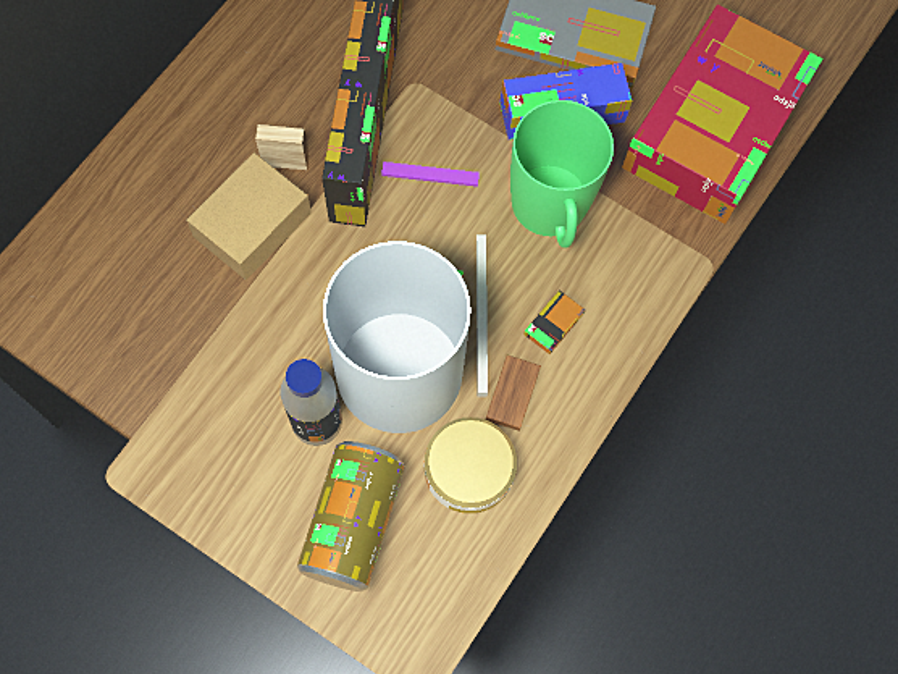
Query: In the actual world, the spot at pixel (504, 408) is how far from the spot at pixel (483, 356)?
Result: Roughly 0.055 m.
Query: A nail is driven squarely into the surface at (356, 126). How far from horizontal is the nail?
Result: Roughly 90 degrees.
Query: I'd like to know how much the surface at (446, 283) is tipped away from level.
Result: Roughly 90 degrees.
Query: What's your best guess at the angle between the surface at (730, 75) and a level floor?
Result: Roughly 0 degrees.
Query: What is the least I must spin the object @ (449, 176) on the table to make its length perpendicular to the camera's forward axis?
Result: Roughly 6 degrees.
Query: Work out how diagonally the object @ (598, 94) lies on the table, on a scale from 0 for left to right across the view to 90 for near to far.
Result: Roughly 10 degrees.
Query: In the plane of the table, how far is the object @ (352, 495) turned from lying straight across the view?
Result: Roughly 74 degrees.
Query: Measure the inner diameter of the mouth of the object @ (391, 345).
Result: Roughly 0.117 m.
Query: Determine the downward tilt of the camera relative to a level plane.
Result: Roughly 71 degrees.
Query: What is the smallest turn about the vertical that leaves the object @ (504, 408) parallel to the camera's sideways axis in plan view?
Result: Roughly 72 degrees.
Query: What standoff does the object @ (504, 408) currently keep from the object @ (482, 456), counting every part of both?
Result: Roughly 0.008 m.
